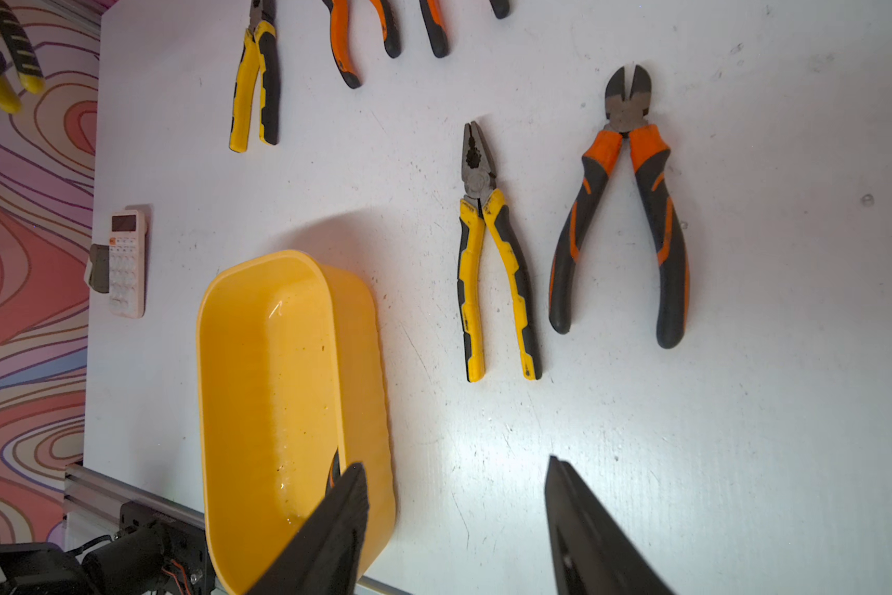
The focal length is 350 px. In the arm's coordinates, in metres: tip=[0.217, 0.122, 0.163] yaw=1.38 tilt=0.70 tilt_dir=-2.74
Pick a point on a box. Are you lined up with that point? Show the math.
Box: at (270, 348)
Going straight down, the gripper lands at: (565, 387)
Gap right in the picture ~ -0.294 m
Gap up in the picture ~ 0.013 m
Picture right, in the arm's axes = (cos(yaw), sin(yaw)) = (cos(1.38), sin(1.38)) = (0.190, 0.982)
Picture up, in the arm's axes = (-sin(yaw), cos(yaw)) = (-0.982, 0.190)
Move = gap right * picture right + gap up * picture up = -0.294 * (0.190, 0.982) + 0.013 * (-0.982, 0.190) = (-0.069, -0.286) m
Goal = tip + move = (0.217, 0.122) + (-0.069, -0.286) = (0.148, -0.164) m
Length of the move = sqrt((-0.069)**2 + (-0.286)**2) = 0.294 m
Lined up (within 0.02 m)? 0.294 >= 0.02, so no
